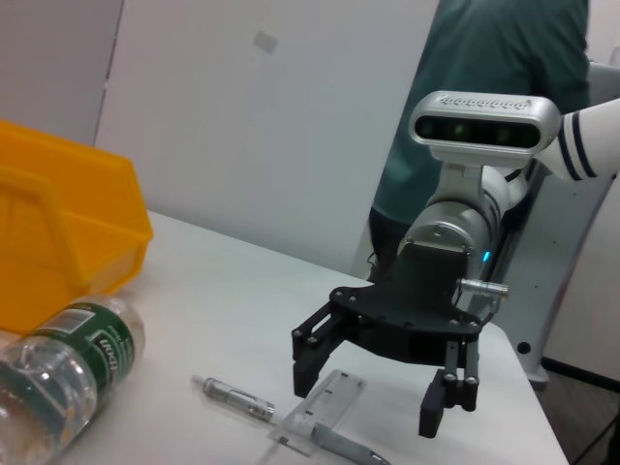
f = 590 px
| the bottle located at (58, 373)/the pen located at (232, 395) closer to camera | The bottle. |
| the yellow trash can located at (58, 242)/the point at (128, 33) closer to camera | The yellow trash can located at (58, 242). |
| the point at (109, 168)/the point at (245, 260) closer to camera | The point at (109, 168). |
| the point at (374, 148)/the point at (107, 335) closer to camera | The point at (107, 335). |
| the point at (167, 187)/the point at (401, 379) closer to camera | The point at (401, 379). |
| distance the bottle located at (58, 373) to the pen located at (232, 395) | 14.0 cm. |
